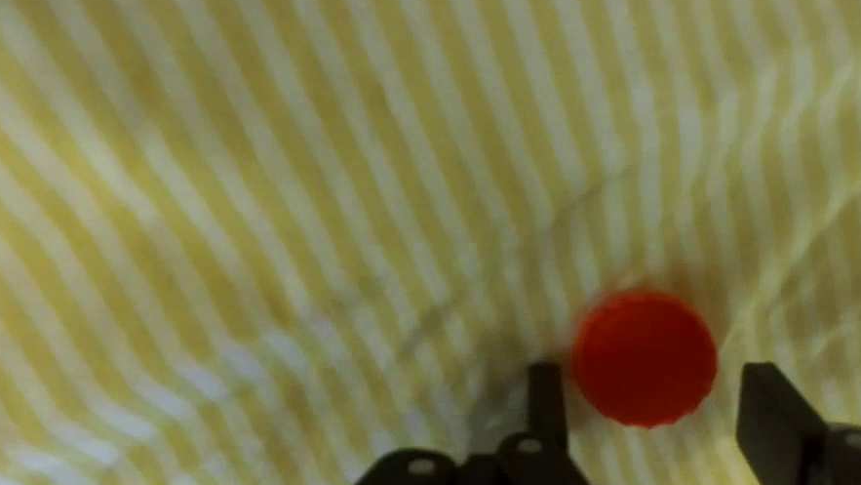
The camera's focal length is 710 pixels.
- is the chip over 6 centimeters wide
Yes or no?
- No.
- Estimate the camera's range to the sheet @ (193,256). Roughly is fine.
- Around 13 centimeters.
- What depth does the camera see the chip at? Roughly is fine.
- Around 16 centimeters.
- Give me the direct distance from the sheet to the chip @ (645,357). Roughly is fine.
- Around 9 centimeters.
